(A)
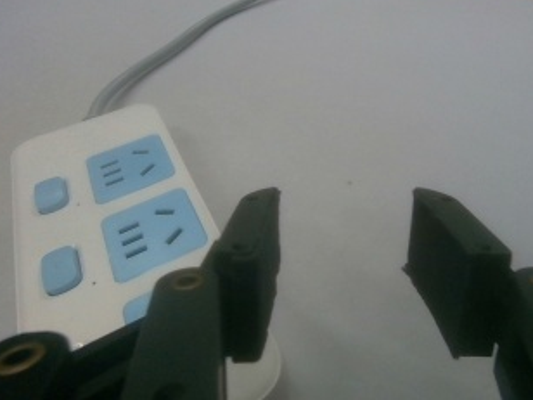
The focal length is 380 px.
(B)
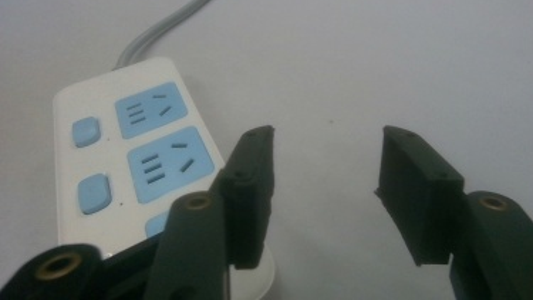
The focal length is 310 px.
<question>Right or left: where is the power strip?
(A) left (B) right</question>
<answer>A</answer>
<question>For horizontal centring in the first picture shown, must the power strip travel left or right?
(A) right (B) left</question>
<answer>A</answer>
